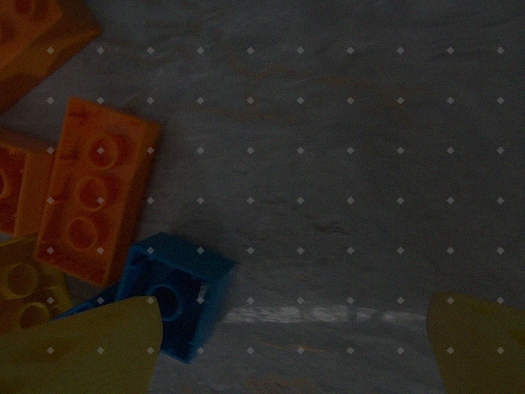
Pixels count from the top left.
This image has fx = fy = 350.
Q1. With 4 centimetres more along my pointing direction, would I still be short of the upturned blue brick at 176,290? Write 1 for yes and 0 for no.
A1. 0

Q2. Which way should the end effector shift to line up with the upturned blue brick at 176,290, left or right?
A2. left

